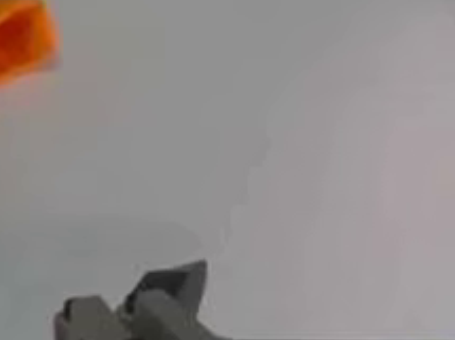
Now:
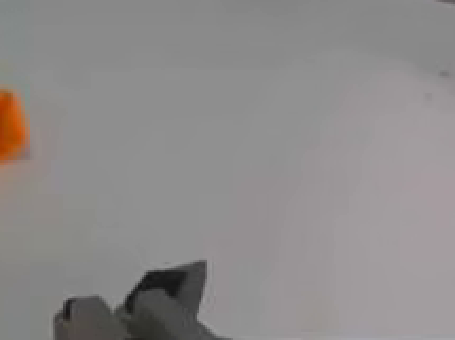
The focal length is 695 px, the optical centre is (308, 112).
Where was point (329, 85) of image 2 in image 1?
[358, 8]
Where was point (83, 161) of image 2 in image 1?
[110, 74]
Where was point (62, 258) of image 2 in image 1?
[86, 166]
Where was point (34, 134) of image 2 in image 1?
[64, 43]
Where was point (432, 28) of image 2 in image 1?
out of view
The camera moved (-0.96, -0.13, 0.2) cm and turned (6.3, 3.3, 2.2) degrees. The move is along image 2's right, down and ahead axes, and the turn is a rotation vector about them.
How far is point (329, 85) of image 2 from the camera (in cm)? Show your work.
In image 1: (358, 8)
Lens distortion: small
Without the rotation = (358, 8) rotated by (-6.3, -3.3, -2.2) degrees = (315, 84)
Shift in x = 315 - 329 = -14 px
Pixels from centre = 315 - 308 = 7 px
Depth = (focal length * move right - pixels from centre * move ahead) / shift = (695 * (-0.96) - 7 * 0.2) / (-14) = (-667.2 - 1.4) / (-14) = -668.6 / (-14) = 47.8 cm
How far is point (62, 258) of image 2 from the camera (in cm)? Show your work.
In image 1: (86, 166)
Lens distortion: small
Without the rotation = (86, 166) rotated by (-6.3, -3.3, -2.2) degrees = (41, 255)
Shift in x = 41 - 62 = -21 px
Pixels from centre = 41 - 308 = -267 px
Depth = (focal length * move right - pixels from centre * move ahead) / shift = (695 * (-0.96) - (-267) * 0.2) / (-21) = (-667.2 - (-53.4)) / (-21) = -613.8 / (-21) = 29.2 cm
